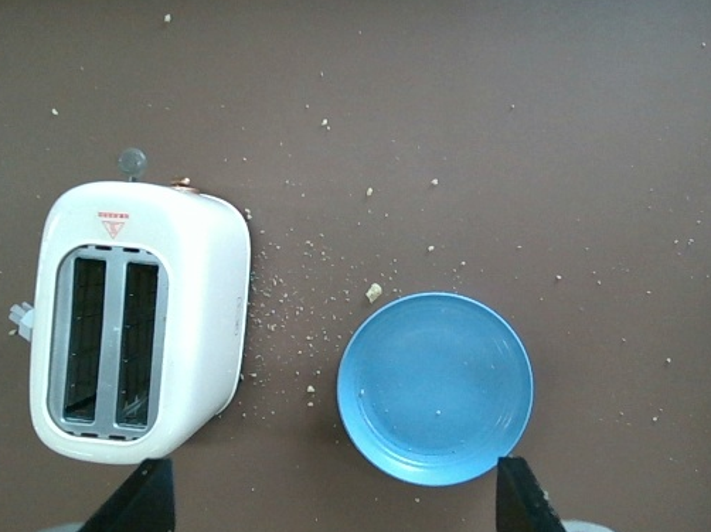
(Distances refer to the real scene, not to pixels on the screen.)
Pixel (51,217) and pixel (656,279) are 563 millimeters apart.
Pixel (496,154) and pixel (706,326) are 282 millimeters apart.
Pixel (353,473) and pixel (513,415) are 178 millimeters apart.
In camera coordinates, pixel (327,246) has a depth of 575 millimeters.
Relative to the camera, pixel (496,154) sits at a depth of 562 millimeters.
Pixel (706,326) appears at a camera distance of 556 millimeters.
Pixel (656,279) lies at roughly 557 millimeters from the camera.
